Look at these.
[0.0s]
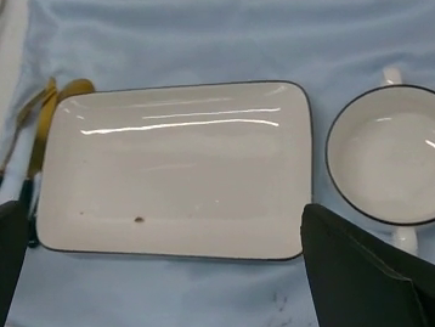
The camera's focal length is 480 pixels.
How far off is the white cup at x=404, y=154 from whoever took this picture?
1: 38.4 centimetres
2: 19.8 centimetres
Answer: 1
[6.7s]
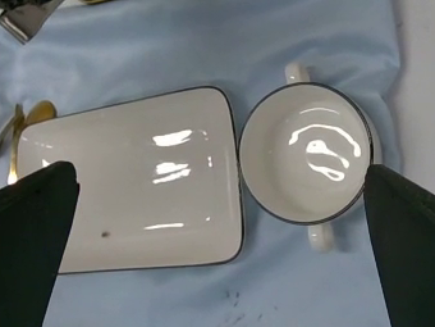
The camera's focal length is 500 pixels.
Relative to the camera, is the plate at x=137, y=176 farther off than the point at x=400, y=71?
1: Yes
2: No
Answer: 1
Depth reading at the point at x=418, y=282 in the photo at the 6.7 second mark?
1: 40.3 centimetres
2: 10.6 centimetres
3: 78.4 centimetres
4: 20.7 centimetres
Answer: 2
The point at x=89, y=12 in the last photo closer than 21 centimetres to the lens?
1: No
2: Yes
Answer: 1
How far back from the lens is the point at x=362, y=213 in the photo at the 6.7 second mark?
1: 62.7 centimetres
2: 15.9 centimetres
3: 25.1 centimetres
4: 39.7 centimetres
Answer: 4
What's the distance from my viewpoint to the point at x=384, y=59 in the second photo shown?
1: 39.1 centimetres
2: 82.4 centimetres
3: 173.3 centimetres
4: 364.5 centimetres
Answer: 1
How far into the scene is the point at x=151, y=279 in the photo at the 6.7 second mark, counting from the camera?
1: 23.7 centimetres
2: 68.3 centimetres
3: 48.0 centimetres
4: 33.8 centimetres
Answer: 3
